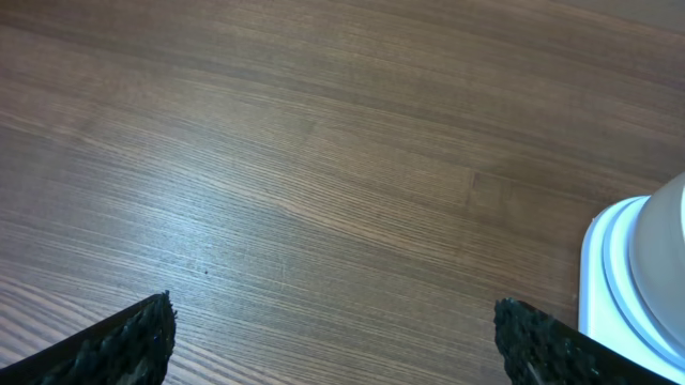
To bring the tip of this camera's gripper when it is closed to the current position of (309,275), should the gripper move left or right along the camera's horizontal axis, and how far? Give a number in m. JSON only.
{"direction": "left", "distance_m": 0.026}

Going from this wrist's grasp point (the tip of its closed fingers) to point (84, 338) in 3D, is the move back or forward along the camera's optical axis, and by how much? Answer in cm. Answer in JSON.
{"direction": "back", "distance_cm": 2.8}

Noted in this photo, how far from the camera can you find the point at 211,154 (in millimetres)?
322

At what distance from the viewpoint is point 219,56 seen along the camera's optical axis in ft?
1.21

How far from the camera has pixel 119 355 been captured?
0.07 metres

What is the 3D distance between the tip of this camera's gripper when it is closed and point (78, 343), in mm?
58

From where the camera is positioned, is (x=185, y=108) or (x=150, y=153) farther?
(x=185, y=108)

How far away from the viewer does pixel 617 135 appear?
0.36 metres

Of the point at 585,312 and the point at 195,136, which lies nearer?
the point at 585,312

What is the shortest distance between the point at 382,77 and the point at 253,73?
0.449 ft

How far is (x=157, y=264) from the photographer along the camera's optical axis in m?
0.28

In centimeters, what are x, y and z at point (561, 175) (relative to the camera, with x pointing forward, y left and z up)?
(33.9, -21.5, 1.7)

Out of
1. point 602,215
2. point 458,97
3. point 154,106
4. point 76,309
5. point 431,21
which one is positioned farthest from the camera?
point 431,21

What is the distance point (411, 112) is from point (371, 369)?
9.49 inches

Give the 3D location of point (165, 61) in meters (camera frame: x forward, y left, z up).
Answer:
(0.361, 0.186, 0.138)

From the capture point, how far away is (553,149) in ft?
1.15

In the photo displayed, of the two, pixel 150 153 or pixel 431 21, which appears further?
pixel 431 21

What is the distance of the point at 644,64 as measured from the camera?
16.01 inches

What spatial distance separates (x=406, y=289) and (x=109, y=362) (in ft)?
0.79

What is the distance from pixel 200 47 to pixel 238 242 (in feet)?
0.73

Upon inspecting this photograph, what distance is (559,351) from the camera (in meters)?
0.07

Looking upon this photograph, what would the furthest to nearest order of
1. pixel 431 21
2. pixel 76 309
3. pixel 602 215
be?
pixel 431 21 > pixel 602 215 > pixel 76 309

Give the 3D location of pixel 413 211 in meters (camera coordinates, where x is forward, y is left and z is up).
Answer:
(0.314, -0.064, -0.016)

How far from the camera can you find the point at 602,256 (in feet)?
0.93

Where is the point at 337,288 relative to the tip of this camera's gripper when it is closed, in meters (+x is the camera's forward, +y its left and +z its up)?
(0.187, 0.003, -0.043)

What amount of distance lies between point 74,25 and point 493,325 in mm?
512

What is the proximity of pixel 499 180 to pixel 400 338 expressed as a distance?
17.5 cm
